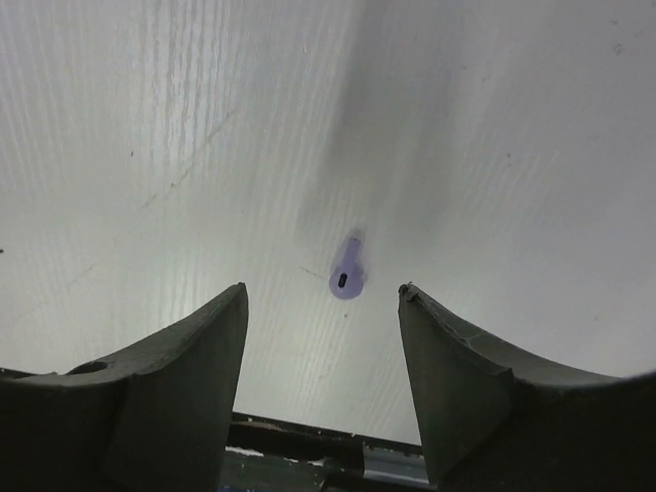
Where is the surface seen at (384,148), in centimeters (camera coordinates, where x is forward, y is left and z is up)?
(16.3, -2.3, 4.0)

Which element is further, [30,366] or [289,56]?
[30,366]

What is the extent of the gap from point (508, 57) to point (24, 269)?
24.7cm

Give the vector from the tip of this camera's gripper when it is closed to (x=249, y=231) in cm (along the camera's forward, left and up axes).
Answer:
(3.9, 3.5, 2.4)

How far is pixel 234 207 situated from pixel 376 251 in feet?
0.23

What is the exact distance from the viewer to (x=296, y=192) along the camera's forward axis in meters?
0.18

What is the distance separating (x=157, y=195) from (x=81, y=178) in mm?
34

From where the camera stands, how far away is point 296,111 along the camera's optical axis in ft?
0.51

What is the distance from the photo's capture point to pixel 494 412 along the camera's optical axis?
0.216 ft

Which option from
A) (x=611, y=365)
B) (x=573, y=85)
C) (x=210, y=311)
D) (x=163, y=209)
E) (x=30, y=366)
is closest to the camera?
(x=210, y=311)

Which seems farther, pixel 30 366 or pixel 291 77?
pixel 30 366

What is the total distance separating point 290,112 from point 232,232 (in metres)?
0.06

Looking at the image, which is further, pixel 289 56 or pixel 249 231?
pixel 249 231

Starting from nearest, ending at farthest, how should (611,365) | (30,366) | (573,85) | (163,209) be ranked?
(573,85), (163,209), (611,365), (30,366)

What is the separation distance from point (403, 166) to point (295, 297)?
88 mm

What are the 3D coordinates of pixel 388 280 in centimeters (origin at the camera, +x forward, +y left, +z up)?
(19.9, -3.0, -1.6)

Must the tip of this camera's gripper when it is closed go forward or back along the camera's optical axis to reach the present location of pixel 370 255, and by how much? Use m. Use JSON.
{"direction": "forward", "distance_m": 0.043}

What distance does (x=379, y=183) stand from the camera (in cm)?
17.1

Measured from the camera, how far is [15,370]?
0.848 ft

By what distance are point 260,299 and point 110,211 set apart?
8.4 cm

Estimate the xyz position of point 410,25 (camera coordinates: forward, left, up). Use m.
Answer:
(0.138, -0.029, 0.077)

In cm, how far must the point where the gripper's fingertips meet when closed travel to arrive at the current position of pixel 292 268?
5.2

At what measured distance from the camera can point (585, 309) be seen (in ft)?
0.67

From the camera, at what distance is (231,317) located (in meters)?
0.12

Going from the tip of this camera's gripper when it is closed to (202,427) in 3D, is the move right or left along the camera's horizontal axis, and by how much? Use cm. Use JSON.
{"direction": "left", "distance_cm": 2.8}

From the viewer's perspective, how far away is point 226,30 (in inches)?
5.57

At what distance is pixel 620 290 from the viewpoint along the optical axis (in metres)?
0.20
